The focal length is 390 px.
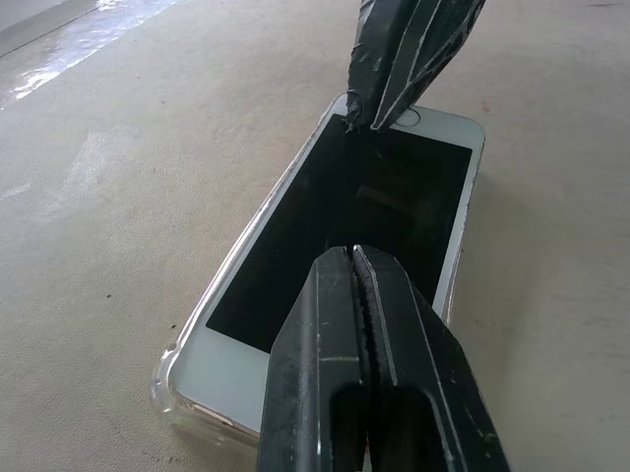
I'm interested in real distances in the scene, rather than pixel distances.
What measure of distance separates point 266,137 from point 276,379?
11.5cm

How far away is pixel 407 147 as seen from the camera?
0.135m

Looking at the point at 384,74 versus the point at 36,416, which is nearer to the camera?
the point at 36,416

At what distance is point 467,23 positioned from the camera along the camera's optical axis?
115 millimetres

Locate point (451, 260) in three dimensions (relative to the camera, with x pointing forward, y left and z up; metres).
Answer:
(0.114, -0.039, -0.007)

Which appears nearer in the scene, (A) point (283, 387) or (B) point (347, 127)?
(A) point (283, 387)

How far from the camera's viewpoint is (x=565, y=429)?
0.308ft

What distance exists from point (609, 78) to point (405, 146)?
5.24 inches

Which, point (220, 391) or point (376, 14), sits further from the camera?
point (376, 14)

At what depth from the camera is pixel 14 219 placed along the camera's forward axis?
0.125m

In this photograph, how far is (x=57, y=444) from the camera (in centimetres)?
8.7

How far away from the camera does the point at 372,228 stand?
0.388 ft

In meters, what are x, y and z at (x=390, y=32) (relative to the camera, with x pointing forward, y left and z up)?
(0.114, -0.022, 0.060)

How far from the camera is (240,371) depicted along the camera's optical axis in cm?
9.0

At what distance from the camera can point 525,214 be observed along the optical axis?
5.34 inches

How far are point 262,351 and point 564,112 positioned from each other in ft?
0.551

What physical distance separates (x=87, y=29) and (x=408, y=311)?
233mm
